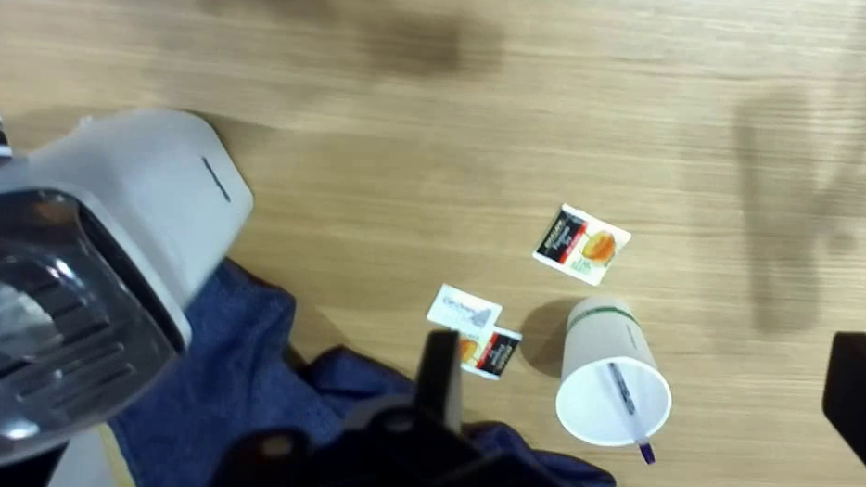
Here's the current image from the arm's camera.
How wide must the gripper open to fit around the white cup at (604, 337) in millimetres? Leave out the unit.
80
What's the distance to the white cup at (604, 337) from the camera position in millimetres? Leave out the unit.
527
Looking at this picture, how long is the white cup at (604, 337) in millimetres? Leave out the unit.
119
